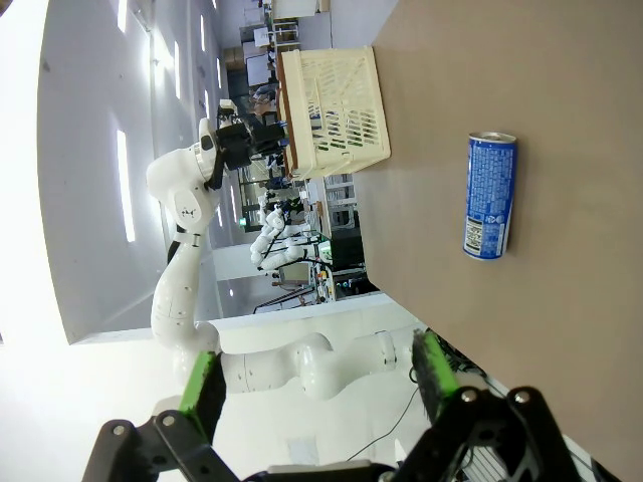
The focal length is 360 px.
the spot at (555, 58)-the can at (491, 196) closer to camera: spot at (555, 58)
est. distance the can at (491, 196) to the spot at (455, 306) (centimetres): 25.6
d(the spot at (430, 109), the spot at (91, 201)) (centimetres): 270.2
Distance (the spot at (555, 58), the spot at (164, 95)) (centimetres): 486.8
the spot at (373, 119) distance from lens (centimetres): 70.9
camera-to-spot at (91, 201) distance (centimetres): 237.8
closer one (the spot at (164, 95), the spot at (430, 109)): spot at (430, 109)
